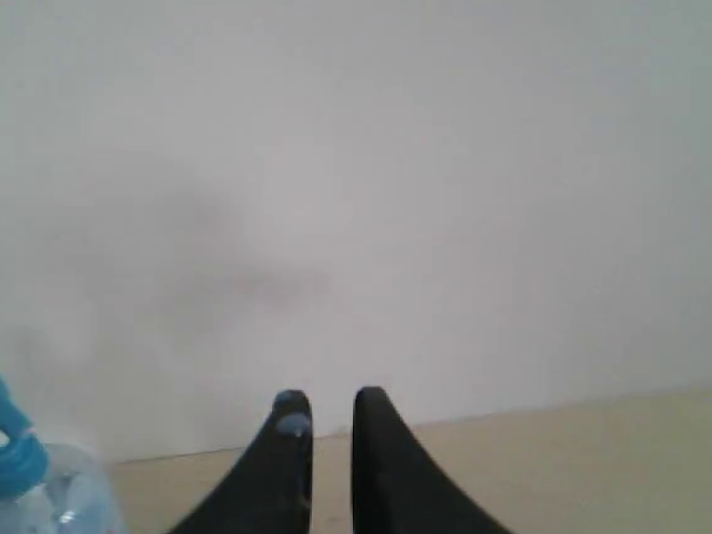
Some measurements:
Give a pixel on a bottle, and its distance along the optical axis in cm. If something is missing from the image, reply "N/A".
29,519, 31.4 cm

